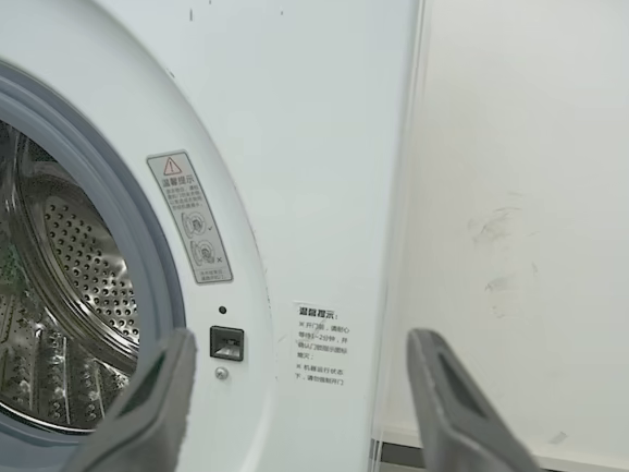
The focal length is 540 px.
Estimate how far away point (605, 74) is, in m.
0.744
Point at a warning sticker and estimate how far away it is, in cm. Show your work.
Pixel: (172, 169)
Endpoints: (166, 154), (219, 281)
Apparent size = √((219 - 166)² + (281 - 154)²) = 138 px
Physical size ≈ 8.2 cm
Depth = focal length × physical size / apparent size = 540 × 8.2 / 138 = 32.1 cm
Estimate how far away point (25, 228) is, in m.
0.801
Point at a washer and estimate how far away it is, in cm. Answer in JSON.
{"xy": [17, 188], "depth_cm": 79.7}
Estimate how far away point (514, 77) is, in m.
0.773
